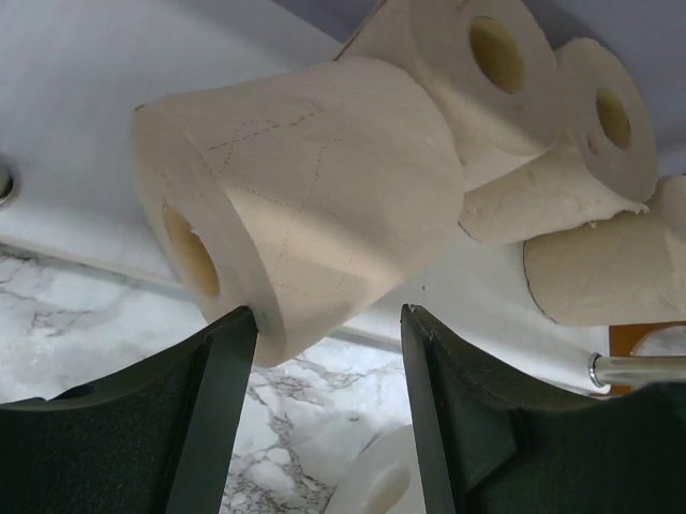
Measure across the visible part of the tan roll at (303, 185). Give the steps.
Real size: about 9.5 cm
Opposite edges: (238, 84), (376, 299)
Size in pixels = sqrt((376 - 238)^2 + (299 - 84)^2) = 255 px
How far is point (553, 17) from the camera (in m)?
0.280
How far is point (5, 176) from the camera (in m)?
0.175
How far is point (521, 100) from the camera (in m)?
0.209
